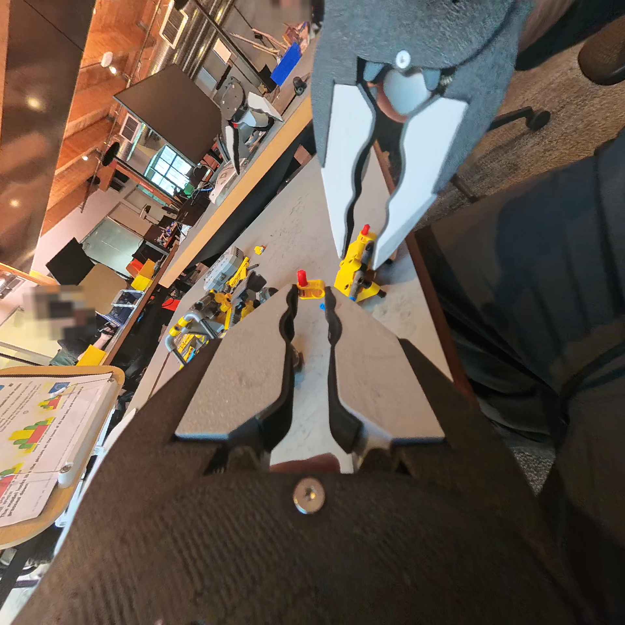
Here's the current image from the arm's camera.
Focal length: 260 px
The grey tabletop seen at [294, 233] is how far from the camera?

40.8 centimeters

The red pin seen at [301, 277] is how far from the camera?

13.9 centimeters

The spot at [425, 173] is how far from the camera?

14.4 centimeters

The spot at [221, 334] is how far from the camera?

25.1 centimeters

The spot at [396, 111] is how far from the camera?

16.2 centimeters

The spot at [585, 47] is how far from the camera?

20.4 centimeters

